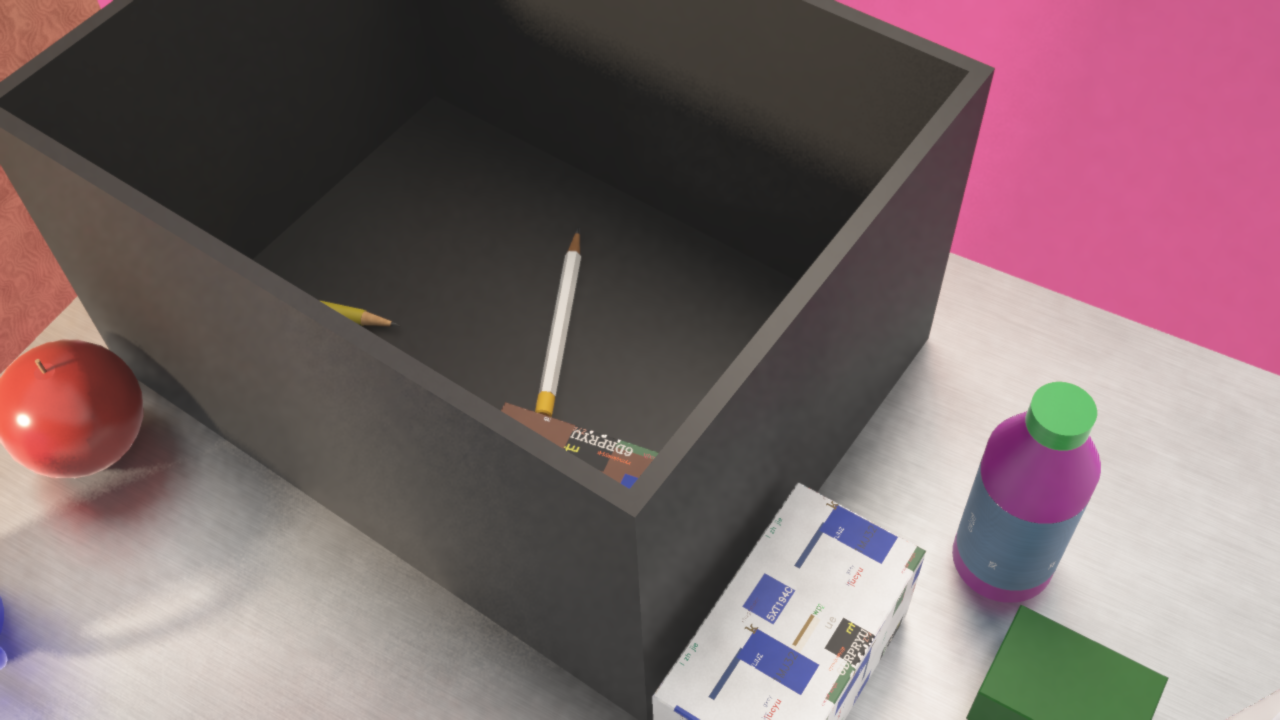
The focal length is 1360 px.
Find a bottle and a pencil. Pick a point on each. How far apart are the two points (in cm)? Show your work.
Bottle: at (1029, 495), depth ≈ 64.7 cm
Pencil: at (559, 329), depth ≈ 83.1 cm
Gap across the image ≈ 24.9 cm
Depth gap = 83.1 - 64.7 = 18.4 cm
Total distance = √(gap across the image² + depth gap²) = √(24.9² + 18.4²) = 31.0 cm
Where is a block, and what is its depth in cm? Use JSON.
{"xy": [1063, 677], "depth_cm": 66.8}
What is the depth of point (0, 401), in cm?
74.8
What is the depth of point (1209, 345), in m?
1.57
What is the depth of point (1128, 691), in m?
0.66
